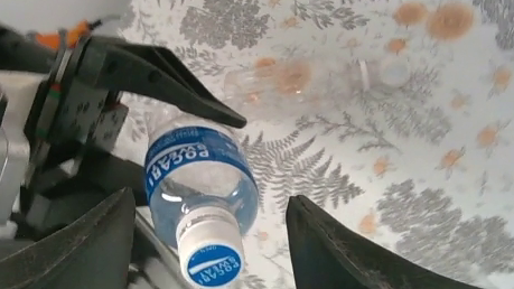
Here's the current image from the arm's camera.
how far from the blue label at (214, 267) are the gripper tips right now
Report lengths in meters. Around 0.06m.
